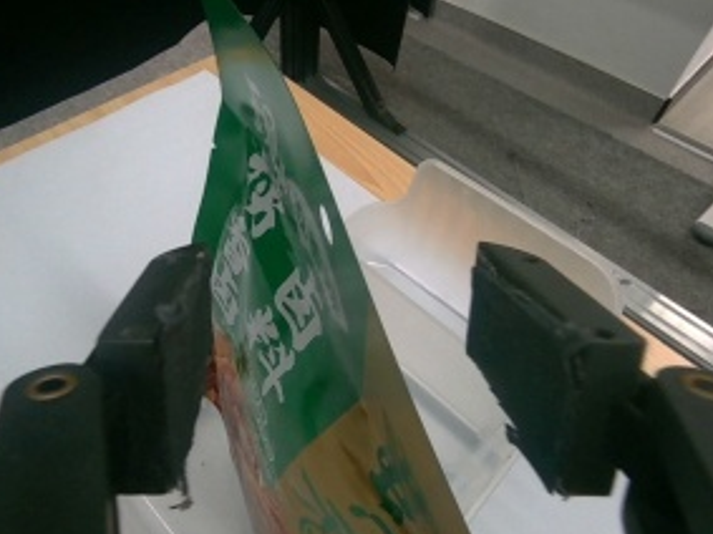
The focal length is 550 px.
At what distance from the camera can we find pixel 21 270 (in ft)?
1.130

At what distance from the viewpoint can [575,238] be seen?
51.28 inches

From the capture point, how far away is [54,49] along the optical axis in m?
1.042

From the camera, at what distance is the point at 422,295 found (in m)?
0.357

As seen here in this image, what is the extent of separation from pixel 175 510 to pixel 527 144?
1.386 meters

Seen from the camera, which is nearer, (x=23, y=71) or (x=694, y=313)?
(x=23, y=71)

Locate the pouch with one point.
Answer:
[293,293]

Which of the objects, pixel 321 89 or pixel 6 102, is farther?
pixel 321 89

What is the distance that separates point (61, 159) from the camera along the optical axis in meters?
0.408

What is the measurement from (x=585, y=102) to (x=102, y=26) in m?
1.275

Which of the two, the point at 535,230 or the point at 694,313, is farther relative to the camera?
the point at 694,313

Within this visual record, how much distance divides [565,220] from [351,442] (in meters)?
1.304

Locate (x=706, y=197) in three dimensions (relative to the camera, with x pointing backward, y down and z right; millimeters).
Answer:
(-1404, -168, 835)

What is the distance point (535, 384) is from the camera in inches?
3.25

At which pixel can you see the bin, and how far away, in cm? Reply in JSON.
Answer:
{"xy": [444, 232], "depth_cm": 33.2}

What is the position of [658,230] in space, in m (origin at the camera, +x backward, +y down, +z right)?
(-1.332, -0.085, 0.687)

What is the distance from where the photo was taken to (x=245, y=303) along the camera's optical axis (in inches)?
6.68

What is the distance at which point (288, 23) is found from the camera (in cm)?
147.8

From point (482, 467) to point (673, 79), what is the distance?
1501 mm
